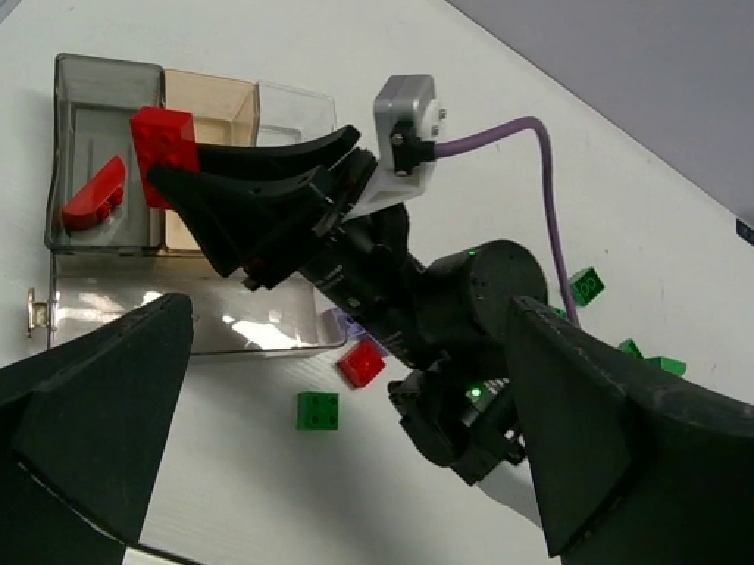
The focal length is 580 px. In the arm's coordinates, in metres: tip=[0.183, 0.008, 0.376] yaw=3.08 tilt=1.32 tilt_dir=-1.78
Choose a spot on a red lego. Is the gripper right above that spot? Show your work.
Red lego: at (163, 133)
Going straight down, the gripper lands at: (132, 422)
Gap right in the picture ≈ -0.031 m, after correcting for the viewing angle (in raw pixels, the point is right of the landing spot)
Gap up in the picture ≈ 0.145 m
Picture right, in the arm's axes = (cos(yaw), sin(yaw)) = (cos(3.08), sin(3.08)) = (-0.998, 0.062)
Picture up, in the arm's axes = (-sin(yaw), cos(yaw)) = (-0.062, -0.998)
Move = gap right × picture right + gap up × picture up = -0.031 × (-0.998, 0.062) + 0.145 × (-0.062, -0.998) = (0.022, -0.147) m
Goal = tip + move = (0.183, 0.008) + (0.022, -0.147) = (0.205, -0.139) m
Distance to move = √(0.022² + (-0.147)²) = 0.149 m
Lined up (within 0.02 m)? 0.149 ≥ 0.02, so no
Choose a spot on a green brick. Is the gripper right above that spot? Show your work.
Green brick: at (316, 406)
Going straight down, the gripper lands at: (132, 422)
Gap right in the picture ≈ 0.147 m
Gap up in the picture ≈ 0.019 m
Picture right, in the arm's axes = (cos(yaw), sin(yaw)) = (cos(3.08), sin(3.08)) = (-0.998, 0.062)
Picture up, in the arm's axes = (-sin(yaw), cos(yaw)) = (-0.062, -0.998)
Move = gap right × picture right + gap up × picture up = 0.147 × (-0.998, 0.062) + 0.019 × (-0.062, -0.998) = (-0.148, -0.010) m
Goal = tip + move = (0.183, 0.008) + (-0.148, -0.010) = (0.035, -0.002) m
Distance to move = √((-0.148)² + (-0.010)²) = 0.148 m
Lined up (within 0.02 m)? 0.148 ≥ 0.02, so no
